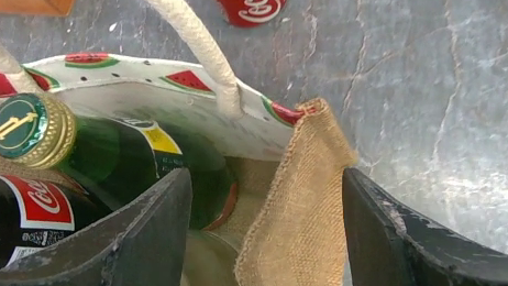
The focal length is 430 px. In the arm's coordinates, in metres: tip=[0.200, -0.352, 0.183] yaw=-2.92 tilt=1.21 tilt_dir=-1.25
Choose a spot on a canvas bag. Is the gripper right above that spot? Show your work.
Canvas bag: pixel (288, 215)
Spot straight below the gripper: (279, 187)
Offset right in the image ~ -0.001 m
Offset up in the image ~ -0.008 m
Image right, in the arm's axes = (cos(yaw), sin(yaw)) = (cos(-2.92), sin(-2.92)) = (-0.976, -0.220)
Image up, in the arm's axes = (-sin(yaw), cos(yaw)) = (0.220, -0.976)
Move = offset right * image right + offset up * image up = -0.001 * (-0.976, -0.220) + (-0.008) * (0.220, -0.976) = (-0.001, 0.008) m
Goal = tip + move = (0.200, -0.352) + (-0.001, 0.008) = (0.199, -0.344) m
Length of the move = sqrt((-0.001)**2 + 0.008**2) = 0.008 m
Lined up (within 0.02 m)? 0.008 < 0.02, so yes
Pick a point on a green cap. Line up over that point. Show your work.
Green cap: pixel (34, 127)
Spot straight below the gripper: (279, 187)
Offset right in the image ~ -0.079 m
Offset up in the image ~ 0.018 m
Image right, in the arm's axes = (cos(yaw), sin(yaw)) = (cos(-2.92), sin(-2.92)) = (-0.976, -0.220)
Image up, in the arm's axes = (-sin(yaw), cos(yaw)) = (0.220, -0.976)
Move = offset right * image right + offset up * image up = -0.079 * (-0.976, -0.220) + 0.018 * (0.220, -0.976) = (0.081, 0.000) m
Goal = tip + move = (0.200, -0.352) + (0.081, 0.000) = (0.281, -0.352) m
Length of the move = sqrt(0.081**2 + 0.000**2) = 0.081 m
Lined up before moving (within 0.02 m)? 0.081 >= 0.02, so no
